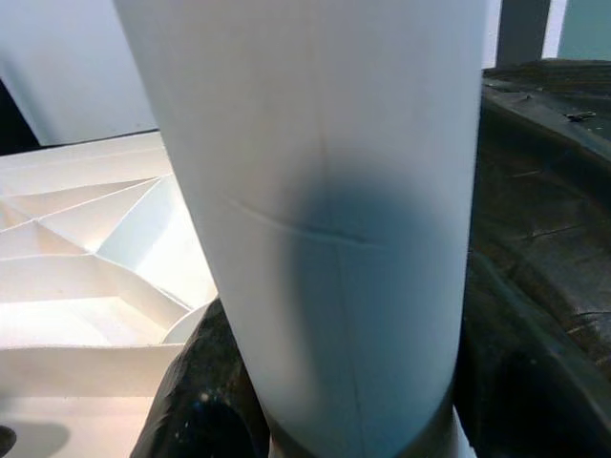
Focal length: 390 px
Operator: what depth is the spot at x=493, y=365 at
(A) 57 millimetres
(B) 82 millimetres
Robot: A
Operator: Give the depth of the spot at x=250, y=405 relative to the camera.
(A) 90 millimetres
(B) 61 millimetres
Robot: B
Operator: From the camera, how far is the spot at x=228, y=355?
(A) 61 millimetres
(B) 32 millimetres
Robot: A
